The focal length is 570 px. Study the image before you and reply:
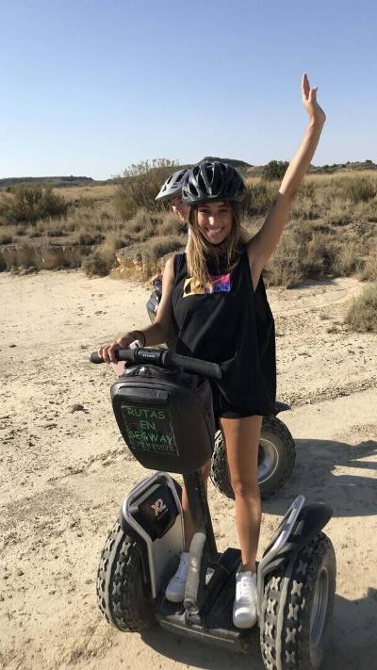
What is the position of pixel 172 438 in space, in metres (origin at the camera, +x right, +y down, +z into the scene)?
(-0.06, 0.39, 2.13)

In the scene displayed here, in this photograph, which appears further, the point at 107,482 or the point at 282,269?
the point at 282,269

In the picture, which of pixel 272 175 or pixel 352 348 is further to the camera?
pixel 272 175

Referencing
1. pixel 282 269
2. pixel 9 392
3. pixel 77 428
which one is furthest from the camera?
pixel 282 269

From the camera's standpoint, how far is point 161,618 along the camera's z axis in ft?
8.35

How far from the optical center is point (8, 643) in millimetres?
2938

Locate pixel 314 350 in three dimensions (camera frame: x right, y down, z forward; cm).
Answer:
(157, 19, 716)

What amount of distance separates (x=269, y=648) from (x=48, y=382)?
5145mm

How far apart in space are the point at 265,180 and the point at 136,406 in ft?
81.3

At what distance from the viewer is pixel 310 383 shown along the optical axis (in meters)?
6.07

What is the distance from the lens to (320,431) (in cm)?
492

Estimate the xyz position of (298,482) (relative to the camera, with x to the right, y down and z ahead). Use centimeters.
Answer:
(80, 107, 418)

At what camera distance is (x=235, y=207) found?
2455 millimetres

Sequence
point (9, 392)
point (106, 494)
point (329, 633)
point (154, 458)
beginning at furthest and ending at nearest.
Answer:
1. point (9, 392)
2. point (106, 494)
3. point (329, 633)
4. point (154, 458)

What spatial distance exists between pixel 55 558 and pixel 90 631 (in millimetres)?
709

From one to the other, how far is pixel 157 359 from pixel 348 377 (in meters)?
4.36

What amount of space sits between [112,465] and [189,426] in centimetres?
274

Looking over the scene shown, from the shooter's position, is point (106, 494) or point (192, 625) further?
point (106, 494)

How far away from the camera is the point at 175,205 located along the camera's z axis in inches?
154

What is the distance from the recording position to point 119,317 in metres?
10.1

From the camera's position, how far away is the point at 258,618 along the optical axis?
94.6 inches

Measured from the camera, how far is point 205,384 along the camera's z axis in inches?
88.4

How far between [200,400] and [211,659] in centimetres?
139
